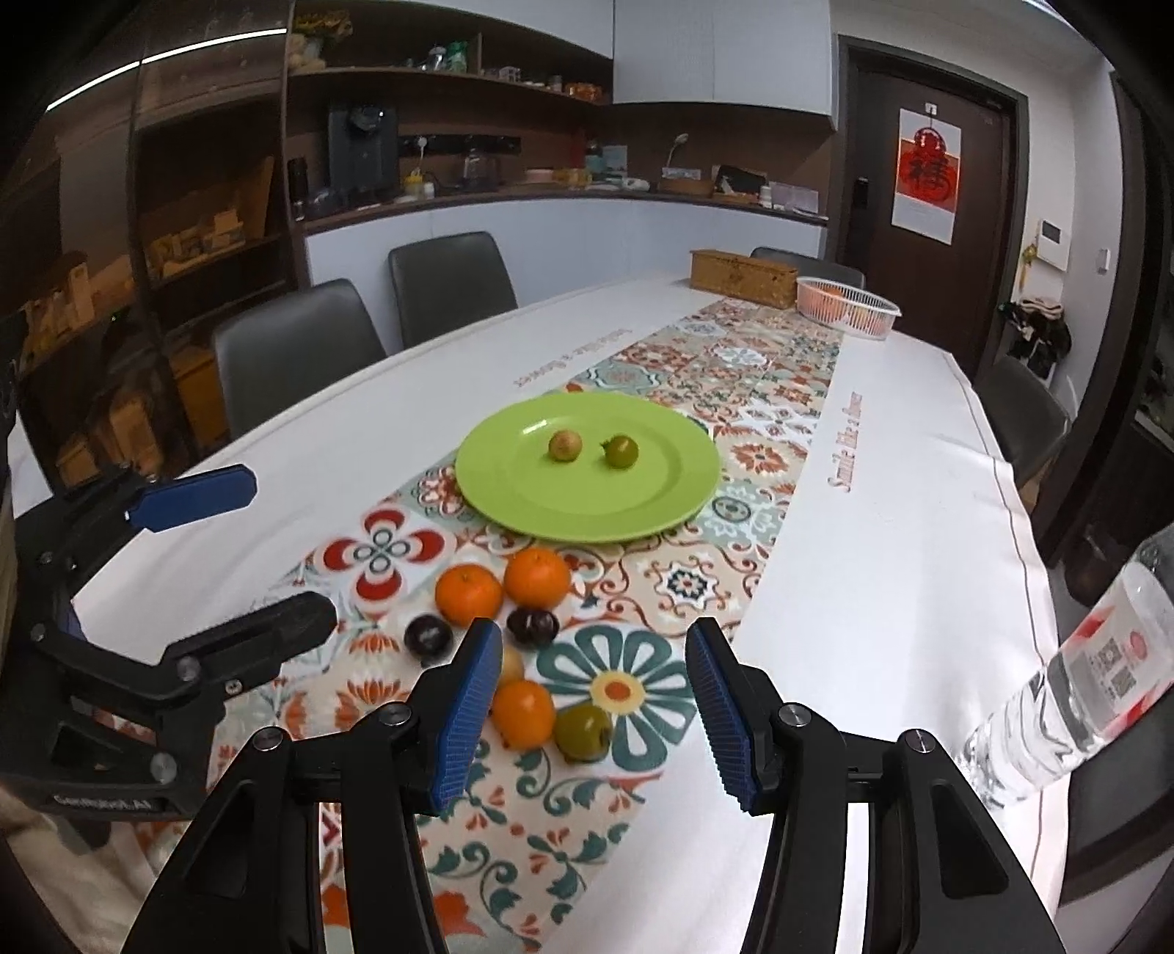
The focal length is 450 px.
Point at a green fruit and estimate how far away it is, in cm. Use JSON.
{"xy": [580, 726], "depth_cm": 18.8}
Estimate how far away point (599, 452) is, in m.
0.397
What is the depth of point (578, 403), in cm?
44.5
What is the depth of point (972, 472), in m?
0.409
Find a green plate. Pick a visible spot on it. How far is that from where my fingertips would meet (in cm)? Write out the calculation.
Where the fingertips would meet: pixel (597, 629), depth ≈ 12.9 cm
Green plate: pixel (580, 501), depth ≈ 34.3 cm
Forward = object depth - fingertip depth = 34.3 - 12.9 = 21.4 cm
Right of the fingertips ≈ -1.1 cm
Down from the fingertips ≈ -3.9 cm
Total distance = √(forward² + right² + down²) = √(21.4² + (-1.1)² + (-3.9)²) = 21.8 cm
